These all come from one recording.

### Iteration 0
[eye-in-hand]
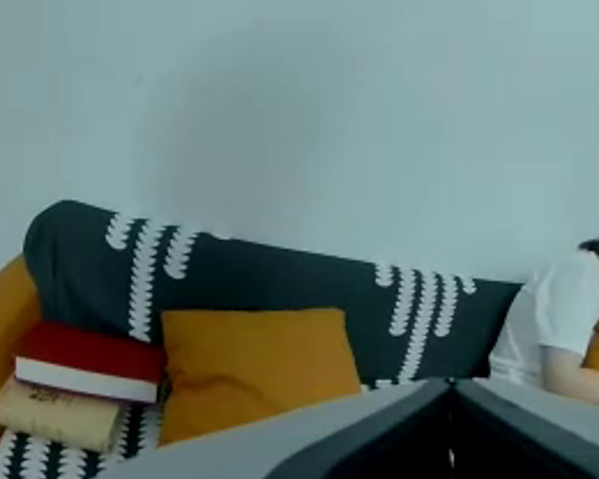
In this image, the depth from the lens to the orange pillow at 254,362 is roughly 64.6 cm.
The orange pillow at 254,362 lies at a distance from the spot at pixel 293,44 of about 60.8 cm.

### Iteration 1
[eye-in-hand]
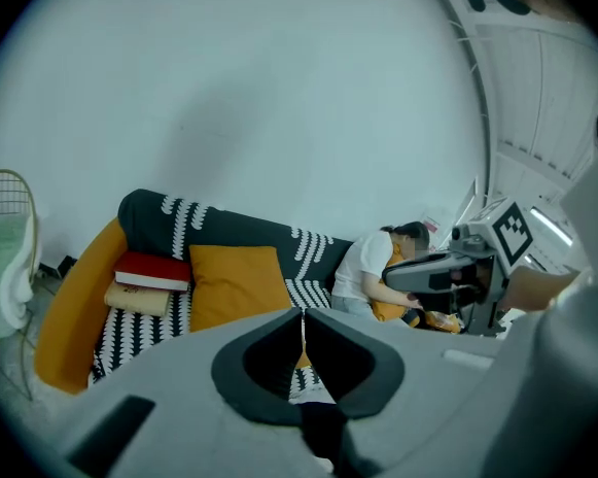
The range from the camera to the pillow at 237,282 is 51.0 cm.
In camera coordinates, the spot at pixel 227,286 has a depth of 48.9 cm.

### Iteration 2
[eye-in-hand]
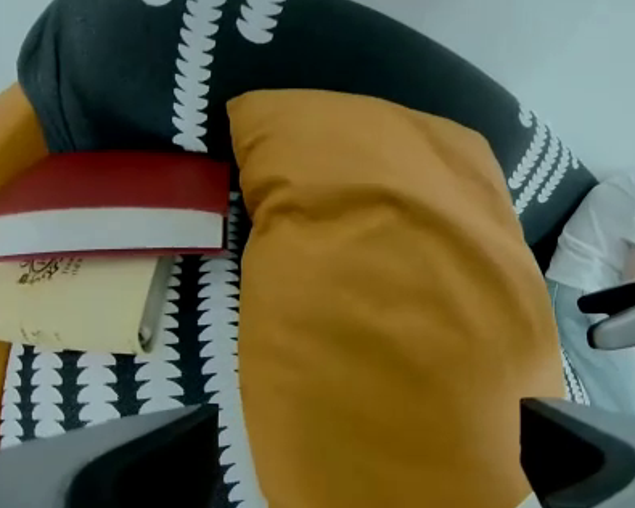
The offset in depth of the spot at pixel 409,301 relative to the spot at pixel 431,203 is -2.6 cm.
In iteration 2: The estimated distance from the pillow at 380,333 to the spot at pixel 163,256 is 23.8 cm.
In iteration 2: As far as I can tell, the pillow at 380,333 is 15.0 cm from the camera.
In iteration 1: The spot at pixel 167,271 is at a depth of 47.5 cm.
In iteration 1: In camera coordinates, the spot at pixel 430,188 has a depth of 111.4 cm.
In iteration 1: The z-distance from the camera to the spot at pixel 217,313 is 42.6 cm.
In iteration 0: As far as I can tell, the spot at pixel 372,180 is 78.4 cm from the camera.
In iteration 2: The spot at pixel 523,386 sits 13.7 cm from the camera.
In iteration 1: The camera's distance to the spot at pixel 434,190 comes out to 115.8 cm.
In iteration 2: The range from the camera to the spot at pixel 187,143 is 30.7 cm.
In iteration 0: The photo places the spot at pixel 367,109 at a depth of 72.1 cm.
